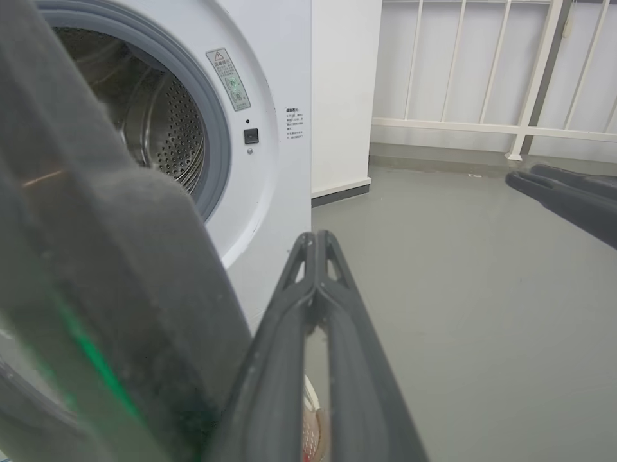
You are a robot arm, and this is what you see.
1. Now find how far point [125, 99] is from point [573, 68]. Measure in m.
Approximately 1.85 metres.
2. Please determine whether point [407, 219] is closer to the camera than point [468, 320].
No.
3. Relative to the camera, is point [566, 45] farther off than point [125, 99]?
Yes.
